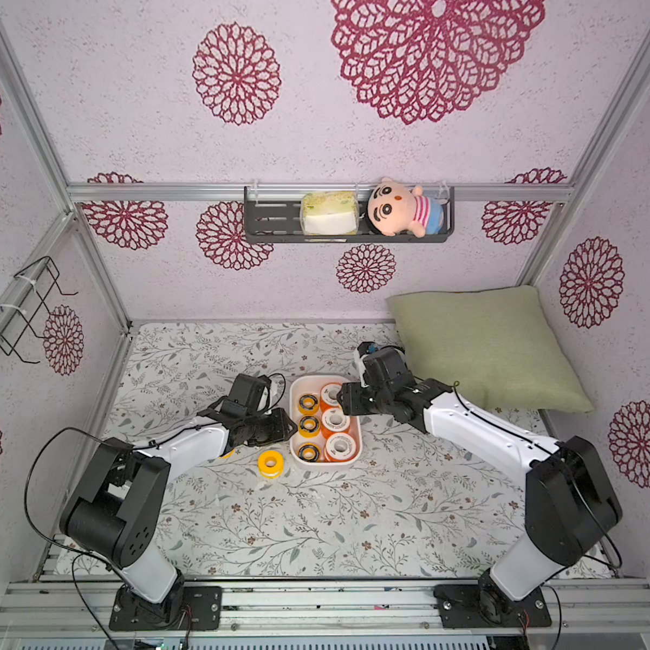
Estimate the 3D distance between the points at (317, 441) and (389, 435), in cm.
18.2
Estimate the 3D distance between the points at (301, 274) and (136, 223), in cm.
45.8
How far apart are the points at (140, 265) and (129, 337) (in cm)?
24.2
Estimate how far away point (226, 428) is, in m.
0.66
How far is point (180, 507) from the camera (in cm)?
88.4
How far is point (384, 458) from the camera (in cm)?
95.8
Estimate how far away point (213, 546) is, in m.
0.83
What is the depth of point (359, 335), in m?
1.21
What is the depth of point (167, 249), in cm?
108.6
